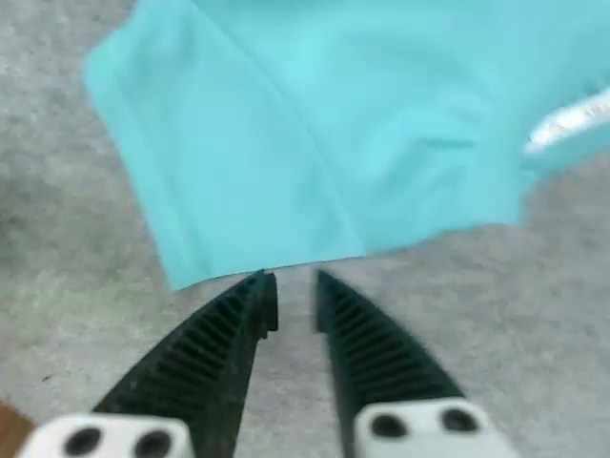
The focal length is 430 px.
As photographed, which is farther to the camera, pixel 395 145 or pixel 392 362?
pixel 395 145

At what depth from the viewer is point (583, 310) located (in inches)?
9.53

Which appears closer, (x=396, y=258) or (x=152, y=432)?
(x=152, y=432)

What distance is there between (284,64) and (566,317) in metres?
0.206

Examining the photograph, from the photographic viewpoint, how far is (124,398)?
3.29 inches

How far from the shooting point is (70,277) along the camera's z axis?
8.71 inches

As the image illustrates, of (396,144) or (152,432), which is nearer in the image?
(152,432)

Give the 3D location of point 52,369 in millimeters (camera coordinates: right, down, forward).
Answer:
(-141, 84, 249)

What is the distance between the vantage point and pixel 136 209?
8.09 inches

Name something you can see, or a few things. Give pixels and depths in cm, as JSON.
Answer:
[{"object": "white label", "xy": [572, 119], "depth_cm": 19.2}]

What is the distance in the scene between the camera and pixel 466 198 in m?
0.208

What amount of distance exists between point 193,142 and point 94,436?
139 millimetres

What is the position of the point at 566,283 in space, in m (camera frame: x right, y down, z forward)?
(0.143, 0.032, 0.233)

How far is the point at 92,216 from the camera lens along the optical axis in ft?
0.677

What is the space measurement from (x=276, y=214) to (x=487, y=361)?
15.7cm

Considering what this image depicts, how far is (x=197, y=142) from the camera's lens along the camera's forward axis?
19.1 centimetres

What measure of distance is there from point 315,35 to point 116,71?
0.082m

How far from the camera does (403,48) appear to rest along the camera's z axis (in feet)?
0.578
